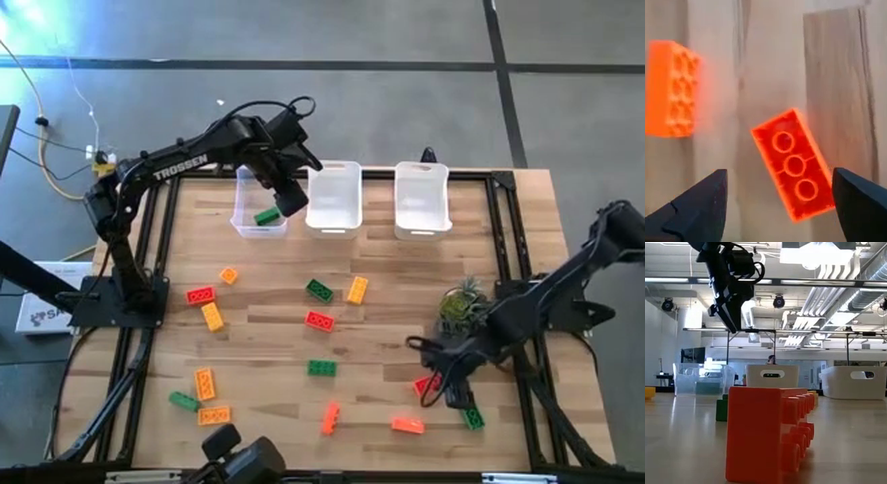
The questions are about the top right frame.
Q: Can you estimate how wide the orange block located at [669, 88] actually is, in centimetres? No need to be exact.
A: 4 centimetres
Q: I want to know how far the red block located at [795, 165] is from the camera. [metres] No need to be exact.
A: 0.16 metres
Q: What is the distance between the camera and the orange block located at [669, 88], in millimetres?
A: 171 millimetres
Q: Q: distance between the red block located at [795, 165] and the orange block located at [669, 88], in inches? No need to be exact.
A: 4 inches
